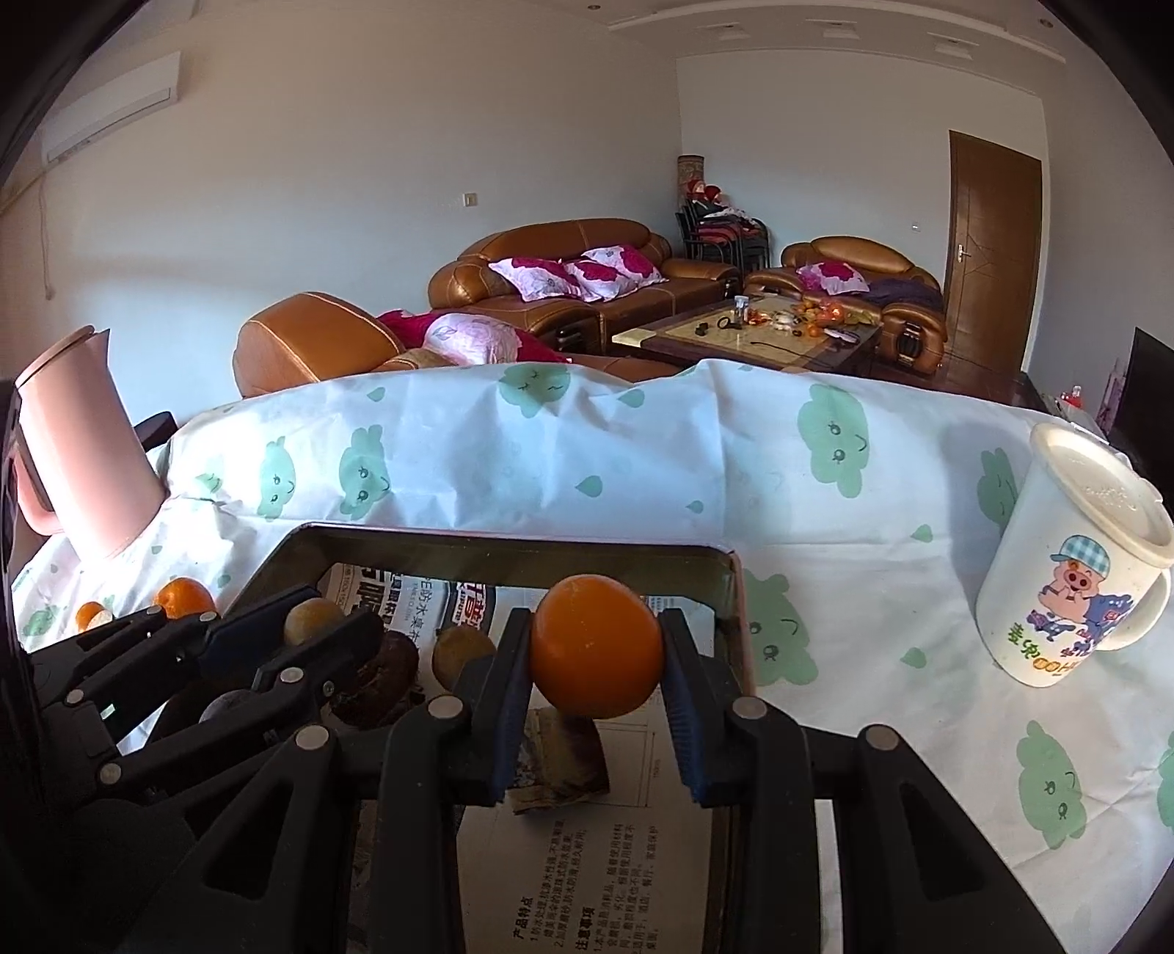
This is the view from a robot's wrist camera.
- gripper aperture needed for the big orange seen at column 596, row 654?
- Around 0.031 m, I'd say.
